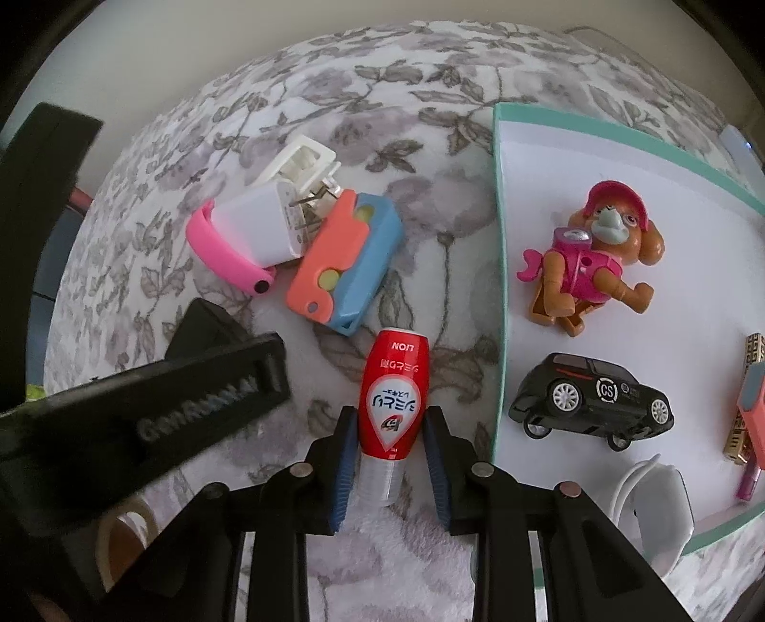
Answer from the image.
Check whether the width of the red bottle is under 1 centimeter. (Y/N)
N
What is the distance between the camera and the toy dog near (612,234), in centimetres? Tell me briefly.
Close to 8.8 centimeters.
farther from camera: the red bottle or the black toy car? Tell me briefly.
The red bottle is further away.
